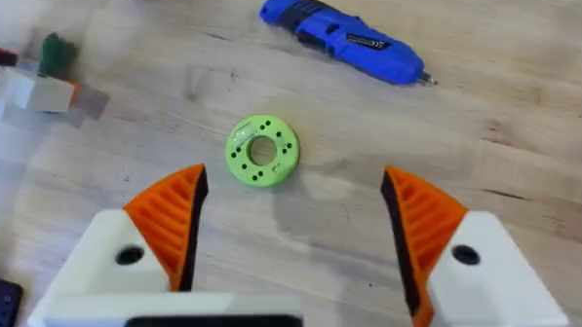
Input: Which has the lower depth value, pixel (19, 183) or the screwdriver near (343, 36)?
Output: the screwdriver near (343, 36)
